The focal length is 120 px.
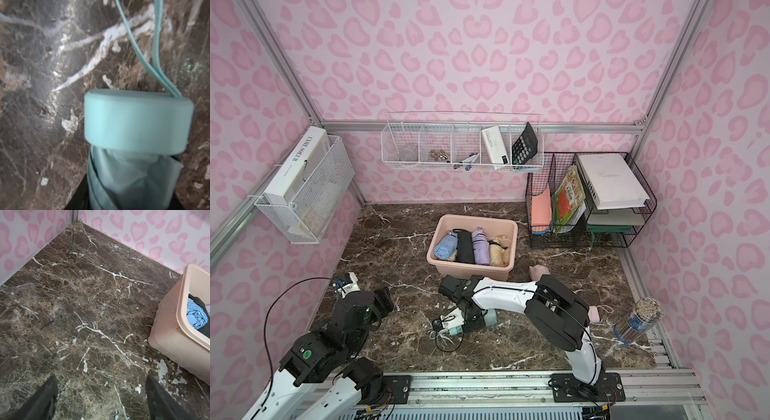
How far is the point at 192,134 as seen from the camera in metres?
0.085

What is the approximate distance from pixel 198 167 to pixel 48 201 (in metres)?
0.135

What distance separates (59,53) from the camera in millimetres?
75

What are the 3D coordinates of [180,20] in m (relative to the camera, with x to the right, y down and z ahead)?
(0.045, -0.046, 0.065)

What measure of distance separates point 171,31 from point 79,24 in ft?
0.179

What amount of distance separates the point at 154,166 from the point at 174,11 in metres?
0.085

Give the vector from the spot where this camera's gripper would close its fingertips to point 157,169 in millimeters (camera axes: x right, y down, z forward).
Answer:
(16, -17, -28)

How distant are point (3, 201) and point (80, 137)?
0.092m

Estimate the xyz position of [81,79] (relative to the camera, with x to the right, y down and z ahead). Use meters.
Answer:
(-0.015, -0.015, 0.078)

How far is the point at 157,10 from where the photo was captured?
0.212ft

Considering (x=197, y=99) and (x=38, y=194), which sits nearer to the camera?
(x=197, y=99)

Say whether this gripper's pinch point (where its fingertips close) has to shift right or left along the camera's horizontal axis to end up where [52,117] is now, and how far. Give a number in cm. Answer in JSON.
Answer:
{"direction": "left", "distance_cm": 5.1}

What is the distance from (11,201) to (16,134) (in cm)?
6.3

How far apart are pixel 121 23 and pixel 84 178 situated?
9.5 centimetres

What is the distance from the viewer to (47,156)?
0.315ft

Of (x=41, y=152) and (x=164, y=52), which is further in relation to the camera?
(x=41, y=152)

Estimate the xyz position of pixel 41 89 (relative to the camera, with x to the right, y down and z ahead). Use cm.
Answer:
(-4.1, -0.9, 8.1)

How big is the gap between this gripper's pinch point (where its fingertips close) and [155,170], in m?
0.035

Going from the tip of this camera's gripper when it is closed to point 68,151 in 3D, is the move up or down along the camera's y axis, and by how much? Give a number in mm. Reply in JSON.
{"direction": "up", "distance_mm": 18}

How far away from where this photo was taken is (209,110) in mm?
79

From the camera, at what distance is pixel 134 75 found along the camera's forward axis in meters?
0.076

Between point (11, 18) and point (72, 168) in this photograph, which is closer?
point (11, 18)

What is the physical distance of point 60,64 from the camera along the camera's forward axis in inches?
3.01

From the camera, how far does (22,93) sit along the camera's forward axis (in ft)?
0.272

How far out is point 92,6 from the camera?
6.7 centimetres
